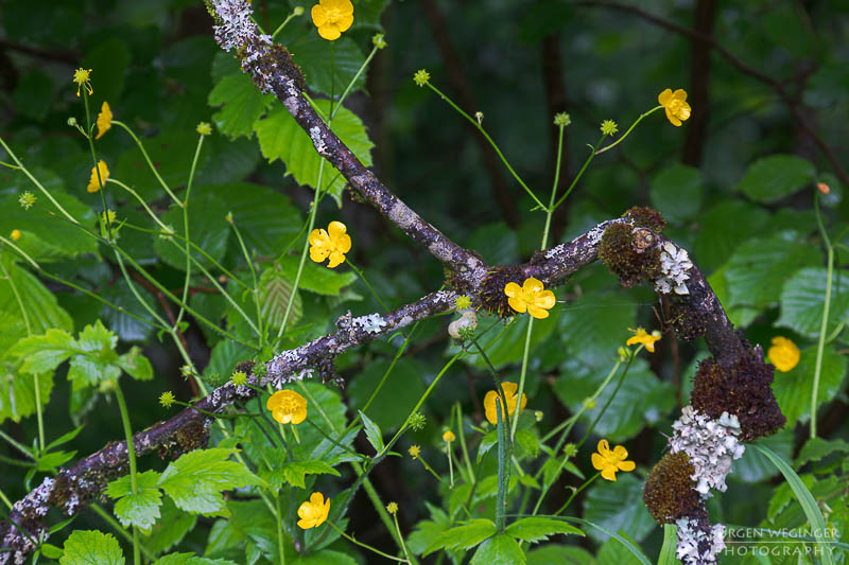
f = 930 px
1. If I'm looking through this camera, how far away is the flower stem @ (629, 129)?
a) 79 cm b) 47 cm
b
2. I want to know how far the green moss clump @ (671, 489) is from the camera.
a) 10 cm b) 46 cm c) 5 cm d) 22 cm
b
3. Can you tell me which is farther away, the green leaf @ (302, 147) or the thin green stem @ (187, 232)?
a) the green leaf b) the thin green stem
a
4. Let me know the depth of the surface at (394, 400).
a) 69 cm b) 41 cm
a
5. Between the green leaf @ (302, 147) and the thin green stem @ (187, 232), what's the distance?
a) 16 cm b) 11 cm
b
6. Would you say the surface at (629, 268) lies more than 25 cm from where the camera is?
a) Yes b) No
a
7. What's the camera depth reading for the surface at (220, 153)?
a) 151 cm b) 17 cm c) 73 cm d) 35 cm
c
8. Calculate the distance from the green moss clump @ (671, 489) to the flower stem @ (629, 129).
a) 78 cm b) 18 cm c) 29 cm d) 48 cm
b
